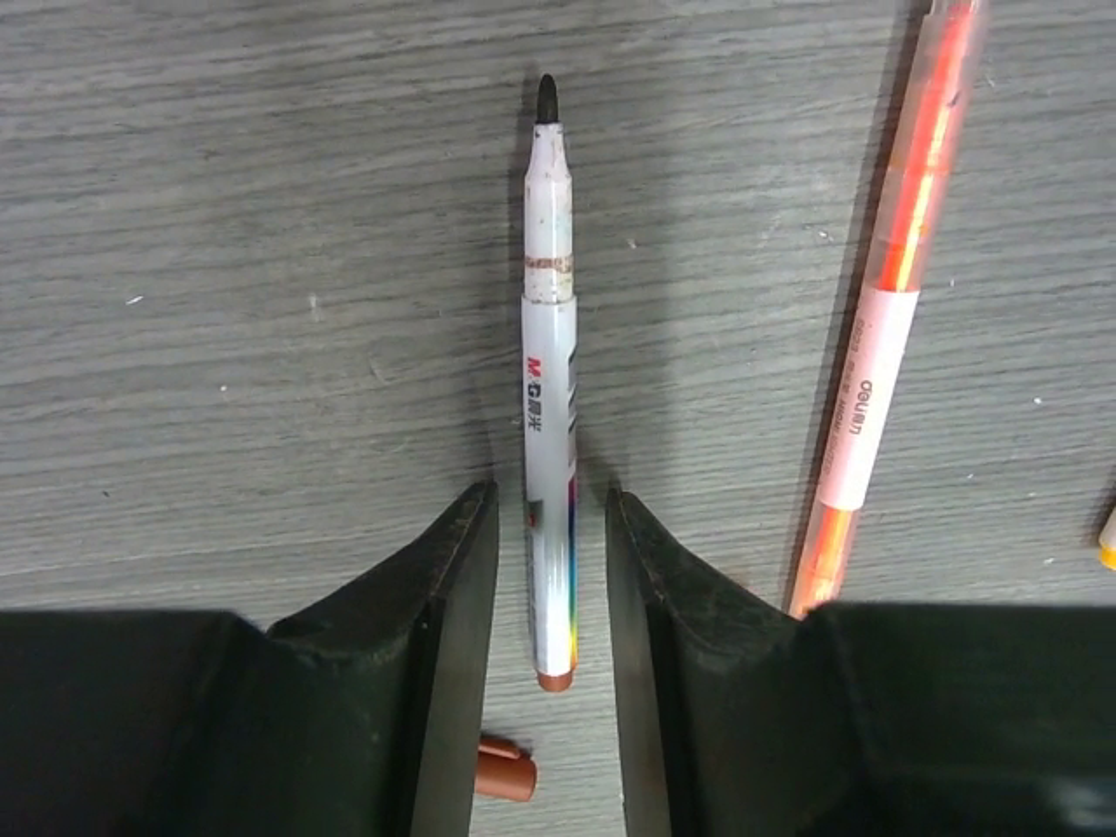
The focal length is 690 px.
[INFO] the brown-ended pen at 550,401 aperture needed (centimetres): 1.0
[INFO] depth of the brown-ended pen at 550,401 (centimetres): 12.9
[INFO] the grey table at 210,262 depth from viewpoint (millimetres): 123
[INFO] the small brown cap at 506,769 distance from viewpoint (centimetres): 18.4
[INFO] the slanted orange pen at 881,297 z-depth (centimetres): 12.4
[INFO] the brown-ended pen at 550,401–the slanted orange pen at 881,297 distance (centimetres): 6.4
